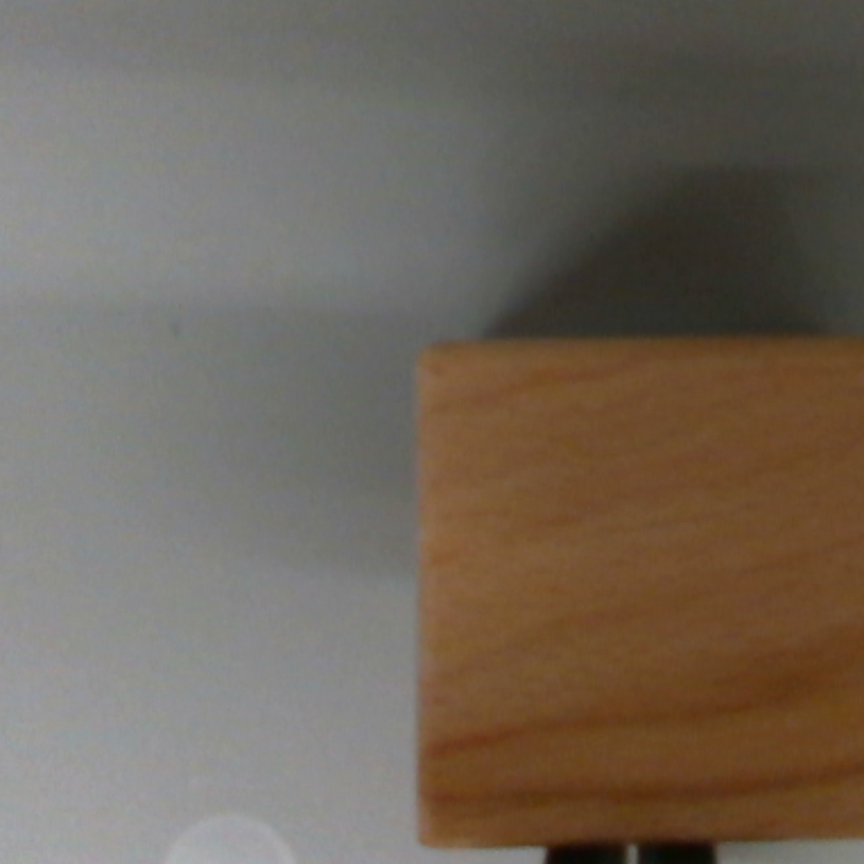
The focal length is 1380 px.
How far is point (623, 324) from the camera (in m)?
0.161
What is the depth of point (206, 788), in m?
0.162
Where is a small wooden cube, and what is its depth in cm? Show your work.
Position in the image: (675, 541)
Endpoints: (671, 341), (674, 840)
Size in the image = sqrt((674 - 671)^2 + (840 - 341)^2) = 499 px
True size ≈ 4.2 cm
Distance = focal length * true size / size in the image = 1380 * 4.2 / 499 = 11.6 cm
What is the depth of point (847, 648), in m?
0.116
